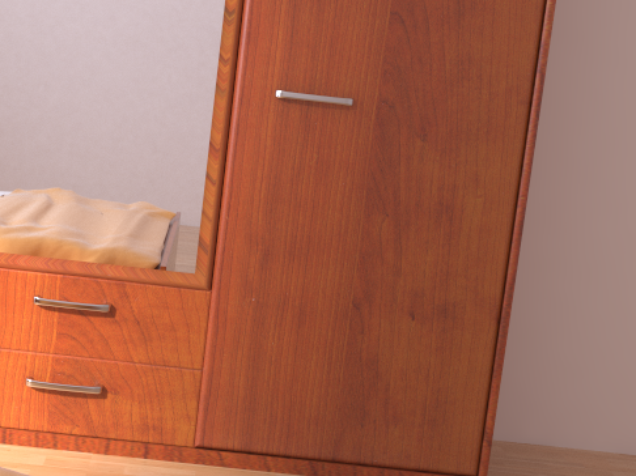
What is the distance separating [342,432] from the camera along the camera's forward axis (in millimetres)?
2811

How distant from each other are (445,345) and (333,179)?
1.58 feet

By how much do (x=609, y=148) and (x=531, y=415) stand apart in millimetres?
775

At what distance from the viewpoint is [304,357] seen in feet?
9.11

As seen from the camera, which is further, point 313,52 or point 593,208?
point 593,208

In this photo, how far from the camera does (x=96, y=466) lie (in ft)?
8.81

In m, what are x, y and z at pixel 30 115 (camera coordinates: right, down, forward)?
(-0.66, -0.28, 2.63)

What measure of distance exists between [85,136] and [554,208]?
1.33 m

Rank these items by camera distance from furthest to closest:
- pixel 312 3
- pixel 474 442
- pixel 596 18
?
pixel 596 18 > pixel 474 442 > pixel 312 3

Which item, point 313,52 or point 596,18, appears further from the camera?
point 596,18

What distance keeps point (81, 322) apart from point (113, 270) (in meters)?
0.15

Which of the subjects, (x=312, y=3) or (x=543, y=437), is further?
(x=543, y=437)

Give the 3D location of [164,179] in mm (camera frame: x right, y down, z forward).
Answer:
(-358, -136, 2682)

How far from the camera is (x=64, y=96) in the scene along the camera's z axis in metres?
2.64

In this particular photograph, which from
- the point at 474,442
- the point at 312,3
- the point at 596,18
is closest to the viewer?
the point at 312,3

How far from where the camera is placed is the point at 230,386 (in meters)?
2.77

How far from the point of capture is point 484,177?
2.75m

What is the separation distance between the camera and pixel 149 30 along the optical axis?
2.63m

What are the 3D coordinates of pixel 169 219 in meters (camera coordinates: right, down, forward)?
(-0.35, -0.04, 2.70)

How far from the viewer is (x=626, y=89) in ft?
10.6

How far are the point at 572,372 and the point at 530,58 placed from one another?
1019 mm

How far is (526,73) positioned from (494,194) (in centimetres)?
29

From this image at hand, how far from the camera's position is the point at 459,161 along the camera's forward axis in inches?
108
